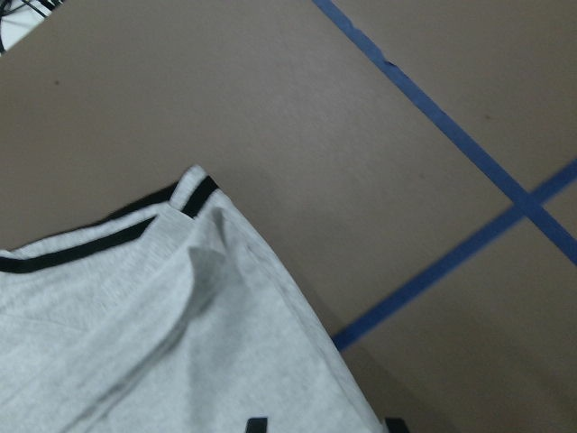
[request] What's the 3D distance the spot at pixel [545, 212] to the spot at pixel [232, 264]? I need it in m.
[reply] 0.192m
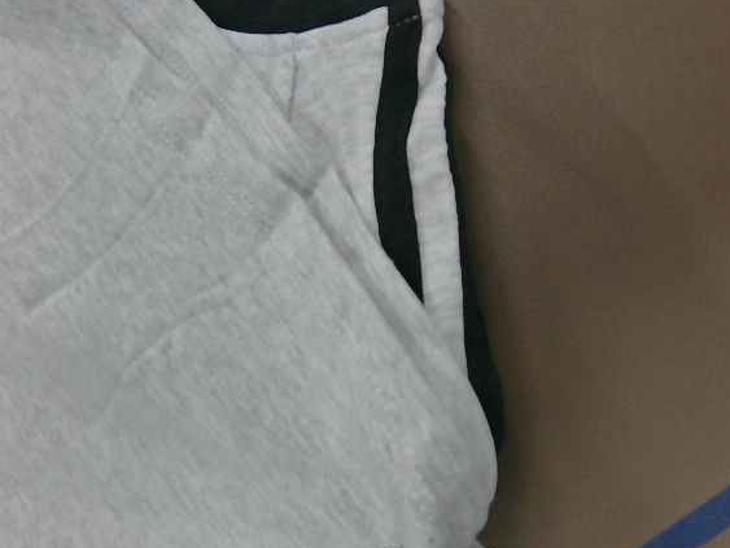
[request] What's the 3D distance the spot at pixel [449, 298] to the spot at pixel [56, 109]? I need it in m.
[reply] 0.152m
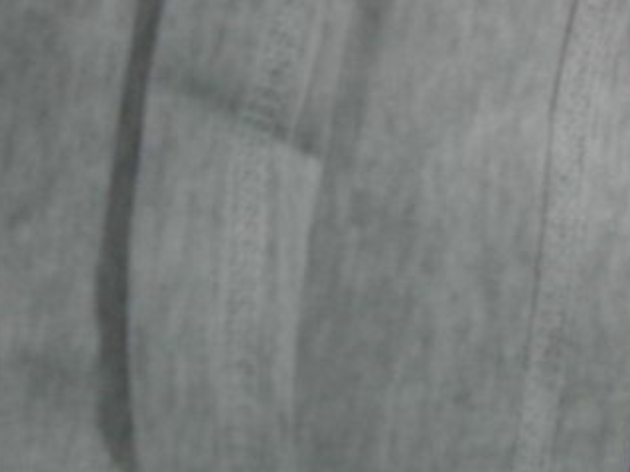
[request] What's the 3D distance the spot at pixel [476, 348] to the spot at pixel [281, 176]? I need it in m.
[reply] 0.043m
